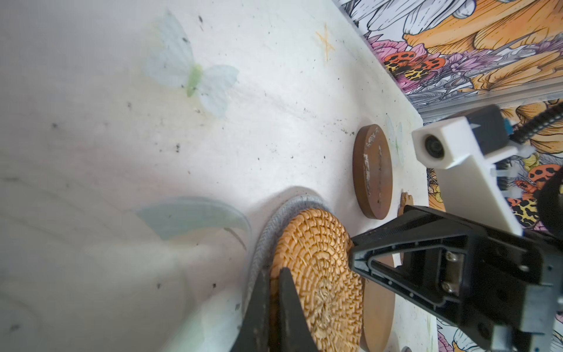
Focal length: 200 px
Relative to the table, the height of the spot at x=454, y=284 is 77 mm.
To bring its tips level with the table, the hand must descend 19 mm.
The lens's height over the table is 89 mm.
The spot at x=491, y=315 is 93 mm above the table.
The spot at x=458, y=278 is 79 mm above the table.
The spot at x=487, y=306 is 92 mm above the table.
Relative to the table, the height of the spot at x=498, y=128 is 106 mm.
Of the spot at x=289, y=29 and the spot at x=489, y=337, the spot at x=289, y=29 is lower.
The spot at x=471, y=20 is 108 mm above the table.
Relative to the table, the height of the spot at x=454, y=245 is 79 mm.
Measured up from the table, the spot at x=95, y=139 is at 0 mm.
